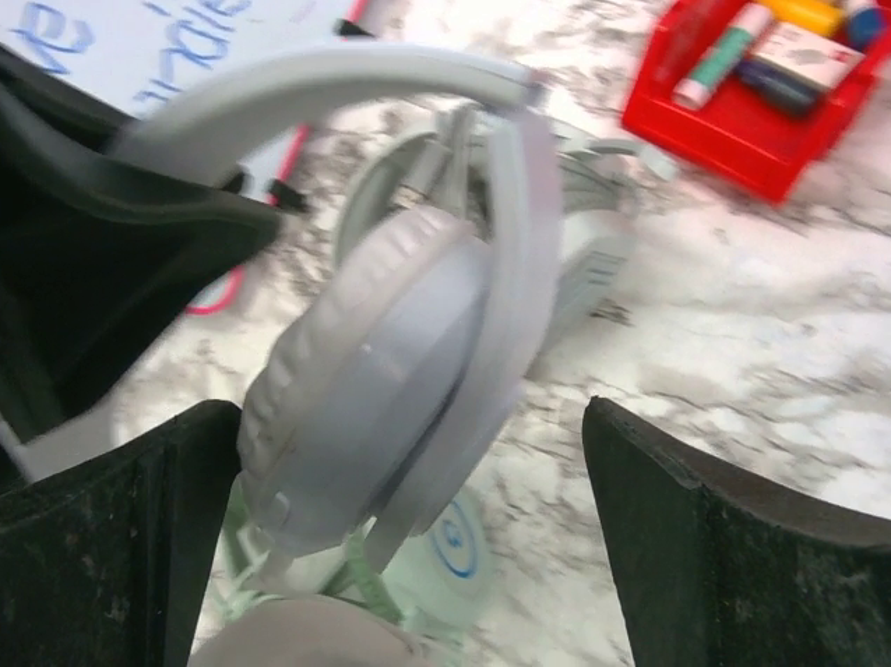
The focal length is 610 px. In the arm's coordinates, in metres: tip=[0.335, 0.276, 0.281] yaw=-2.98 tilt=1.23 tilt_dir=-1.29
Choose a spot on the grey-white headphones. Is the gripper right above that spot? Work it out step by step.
Grey-white headphones: pixel (383, 394)
Where the gripper would land: (407, 412)
Error right in the image ~ 0.008 m (as if seen from straight overhead; perspective puts the point's pixel left of the landing spot)
Error up in the image ~ -0.005 m (as if seen from straight overhead; perspective puts the point's pixel above the landing spot)
Image right, in the arm's axes = (cos(yaw), sin(yaw)) = (cos(-2.98), sin(-2.98)) = (-0.987, -0.161)
Image up, in the arm's axes = (-sin(yaw), cos(yaw)) = (0.161, -0.987)
Move = error right * image right + error up * image up = 0.008 * (-0.987, -0.161) + (-0.005) * (0.161, -0.987) = (-0.009, 0.004) m
Target = tip + move = (0.335, 0.276) + (-0.009, 0.004) = (0.326, 0.280) m
Length of the move = sqrt((-0.009)**2 + 0.004**2) = 0.010 m
Lined up (within 0.02 m)? 0.010 < 0.02, so yes
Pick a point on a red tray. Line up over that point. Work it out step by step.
Red tray: pixel (736, 137)
Where the gripper would land: (407, 412)
Error right in the image ~ 0.133 m
Error up in the image ~ 0.203 m
Image right, in the arm's axes = (cos(yaw), sin(yaw)) = (cos(-2.98), sin(-2.98)) = (-0.987, -0.161)
Image up, in the arm's axes = (-sin(yaw), cos(yaw)) = (0.161, -0.987)
Move = error right * image right + error up * image up = 0.133 * (-0.987, -0.161) + 0.203 * (0.161, -0.987) = (-0.099, -0.222) m
Target = tip + move = (0.335, 0.276) + (-0.099, -0.222) = (0.236, 0.054) m
Length of the move = sqrt((-0.099)**2 + (-0.222)**2) = 0.243 m
Already lined up (within 0.02 m)? 0.243 >= 0.02, so no
